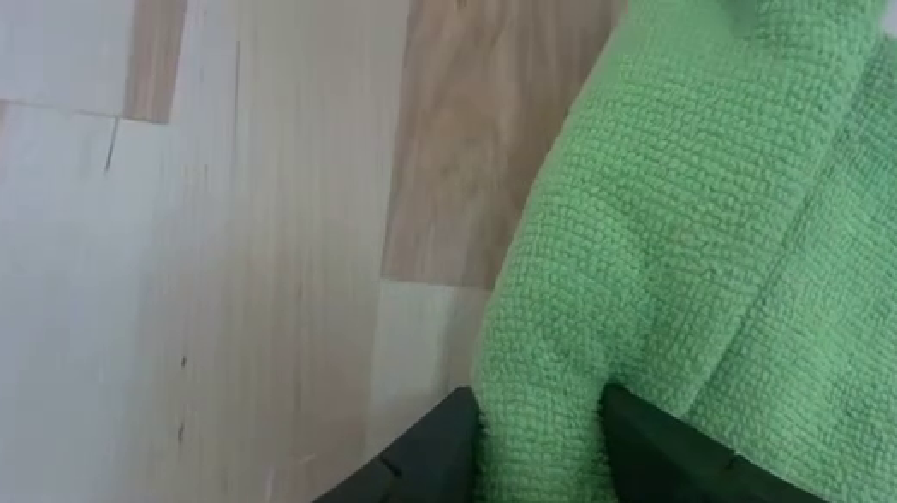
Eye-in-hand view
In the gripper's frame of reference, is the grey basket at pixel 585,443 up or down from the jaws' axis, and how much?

No grey basket in view.

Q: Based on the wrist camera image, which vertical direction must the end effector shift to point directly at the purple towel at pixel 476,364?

No purple towel visible.

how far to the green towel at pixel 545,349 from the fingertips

2.0 cm.

